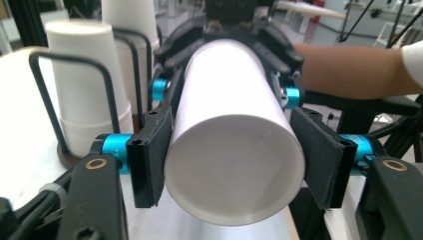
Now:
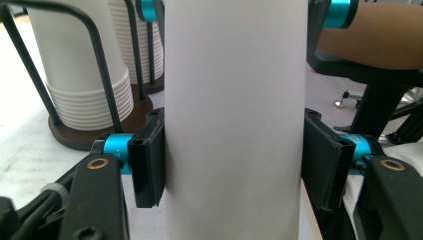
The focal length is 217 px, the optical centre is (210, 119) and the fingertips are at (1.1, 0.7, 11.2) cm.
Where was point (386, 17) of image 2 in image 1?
[346, 58]
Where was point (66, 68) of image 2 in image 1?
[79, 105]
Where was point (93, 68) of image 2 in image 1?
[102, 104]
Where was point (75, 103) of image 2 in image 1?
[83, 134]
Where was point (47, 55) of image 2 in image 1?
[63, 95]
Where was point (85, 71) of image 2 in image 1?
[95, 107]
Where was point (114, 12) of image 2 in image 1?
[122, 64]
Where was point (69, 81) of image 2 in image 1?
[80, 115]
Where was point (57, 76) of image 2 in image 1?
[70, 111]
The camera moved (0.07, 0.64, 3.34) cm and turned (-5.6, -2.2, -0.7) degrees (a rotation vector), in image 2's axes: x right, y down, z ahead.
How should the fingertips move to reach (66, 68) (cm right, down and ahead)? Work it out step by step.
Same point in image 1: (79, 105)
Lens distortion: small
Corrected for the turn = (79, 105) rotated by (5.6, 2.2, 0.7) degrees = (89, 83)
Parallax in x = 89 - 66 = 23 px
Pixels from centre = 89 - 210 = -121 px
Depth = (focal length * move right - pixels from centre * move ahead) / parallax = (217 * 0.07 - (-121) * 3.34) / 23 = (15.19 - (-404.14)) / 23 = 419.33 / 23 = 18.2 cm
Right of the camera = (x - centre x) * depth / focal length = (66 - 210) * 18.2 / 217 = -12.1 cm
Down from the camera = (y - centre y) * depth / focal length = (68 - 119) * 18.2 / 217 = -4.3 cm
From the fingertips = (right, down, depth) - fingertips = (-12.1, -4.3, 18.2) - (1.1, 0.7, 11.2) = (-13.2, -5.0, 7.0) cm
Would the fingertips close on that exact spot? no
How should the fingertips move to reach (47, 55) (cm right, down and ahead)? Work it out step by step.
Same point in image 1: (63, 95)
Lens distortion: small
Corrected for the turn = (63, 95) rotated by (5.6, 2.2, 0.7) degrees = (73, 72)
Parallax in x = 73 - 47 = 26 px
Pixels from centre = 73 - 210 = -137 px
Depth = (focal length * move right - pixels from centre * move ahead) / parallax = (217 * 0.07 - (-137) * 3.34) / 26 = (15.19 - (-457.58)) / 26 = 472.77 / 26 = 18.2 cm
Right of the camera ~ -13.9 cm
Down from the camera ~ -5.4 cm
From the fingertips = (right, down, depth) - fingertips = (-13.9, -5.4, 18.2) - (1.1, 0.7, 11.2) = (-15.0, -6.1, 7.0) cm
Would the fingertips close on that exact spot? no
